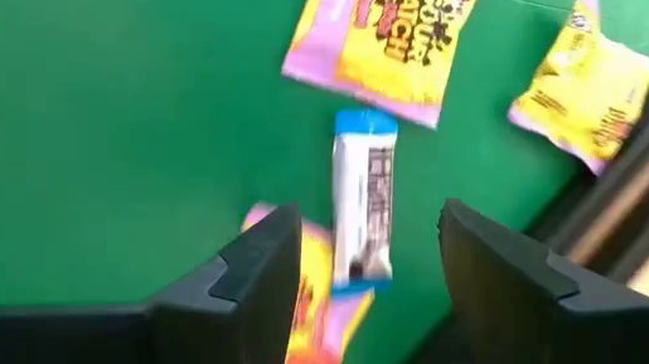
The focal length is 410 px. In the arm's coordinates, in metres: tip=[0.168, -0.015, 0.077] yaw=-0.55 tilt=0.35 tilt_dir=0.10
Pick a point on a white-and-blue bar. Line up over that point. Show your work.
White-and-blue bar: pixel (364, 213)
Where the gripper would land: (305, 159)
Error right in the image ≈ 0.029 m
Error up in the image ≈ -0.028 m
Image right, in the arm's axes = (cos(yaw), sin(yaw)) = (cos(-0.55), sin(-0.55)) = (0.853, -0.523)
Image up, in the arm's axes = (-sin(yaw), cos(yaw)) = (0.523, 0.853)
Move = error right × image right + error up × image up = 0.029 × (0.853, -0.523) + (-0.028) × (0.523, 0.853) = (0.010, -0.039) m
Goal = tip + move = (0.168, -0.015) + (0.010, -0.039) = (0.178, -0.054) m
Length of the move = √(0.010² + (-0.039)²) = 0.040 m
Lined up to begin with (within 0.02 m)? 0.040 ≥ 0.02, so no
